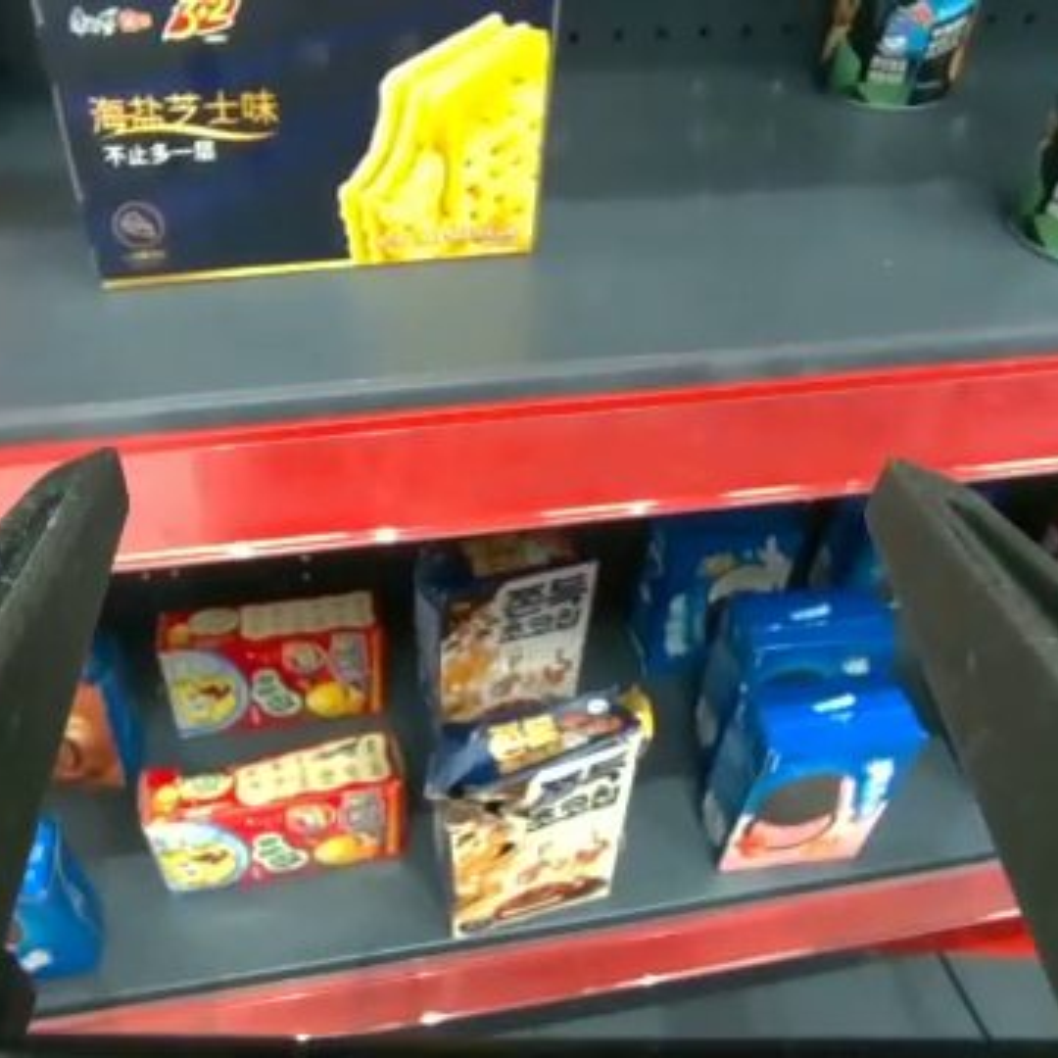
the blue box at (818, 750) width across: 11.7cm.
